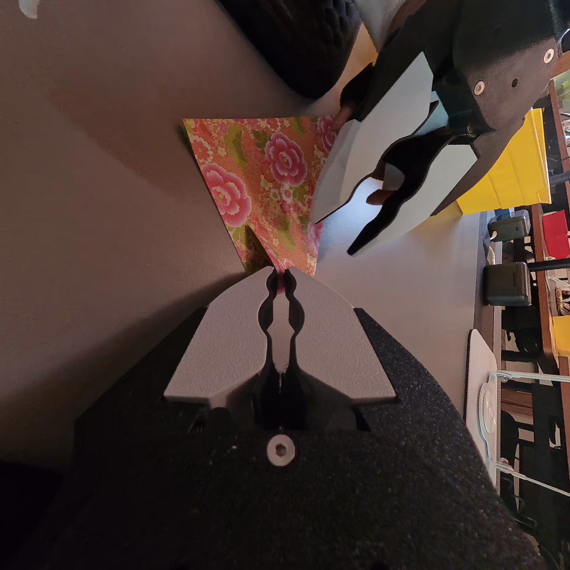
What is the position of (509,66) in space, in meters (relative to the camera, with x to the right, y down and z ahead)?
(0.115, -0.112, 0.123)

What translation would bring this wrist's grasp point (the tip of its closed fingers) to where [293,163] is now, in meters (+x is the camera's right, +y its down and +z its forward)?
(0.008, -0.077, 0.023)

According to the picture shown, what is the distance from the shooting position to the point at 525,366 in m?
2.881

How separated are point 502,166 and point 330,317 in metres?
0.398

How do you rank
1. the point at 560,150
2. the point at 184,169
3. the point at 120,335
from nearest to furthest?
the point at 120,335, the point at 184,169, the point at 560,150

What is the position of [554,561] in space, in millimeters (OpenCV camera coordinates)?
(1056, 1085, 938)

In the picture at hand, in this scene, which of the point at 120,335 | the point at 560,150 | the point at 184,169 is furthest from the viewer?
the point at 560,150

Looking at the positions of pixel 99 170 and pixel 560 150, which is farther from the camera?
pixel 560 150

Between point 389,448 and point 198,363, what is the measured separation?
0.054 m

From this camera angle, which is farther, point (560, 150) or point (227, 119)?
point (560, 150)

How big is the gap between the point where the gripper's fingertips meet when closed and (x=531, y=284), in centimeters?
209.8

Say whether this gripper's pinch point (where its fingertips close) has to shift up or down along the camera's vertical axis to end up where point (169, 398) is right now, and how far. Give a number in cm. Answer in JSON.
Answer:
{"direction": "down", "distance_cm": 3.8}

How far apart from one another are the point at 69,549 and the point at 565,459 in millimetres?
1862

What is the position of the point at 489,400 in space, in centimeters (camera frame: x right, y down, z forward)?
(32.7, 18.6, 38.4)

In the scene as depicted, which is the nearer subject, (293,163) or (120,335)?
(120,335)

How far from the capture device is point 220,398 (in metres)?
0.064

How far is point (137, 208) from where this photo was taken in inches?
4.16

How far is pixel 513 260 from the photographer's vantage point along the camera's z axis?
1.642m

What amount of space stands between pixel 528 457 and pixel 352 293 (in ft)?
7.665

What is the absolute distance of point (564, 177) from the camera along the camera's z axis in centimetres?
68.1

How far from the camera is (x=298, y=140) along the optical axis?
17.2cm

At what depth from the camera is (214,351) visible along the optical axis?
7.7 centimetres

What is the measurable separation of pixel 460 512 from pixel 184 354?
0.074m

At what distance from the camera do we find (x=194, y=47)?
129mm

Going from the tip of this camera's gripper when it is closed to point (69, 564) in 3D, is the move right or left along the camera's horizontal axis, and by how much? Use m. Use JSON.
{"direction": "left", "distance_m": 0.032}

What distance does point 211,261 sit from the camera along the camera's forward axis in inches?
4.93

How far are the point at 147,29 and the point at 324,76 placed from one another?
11.6cm
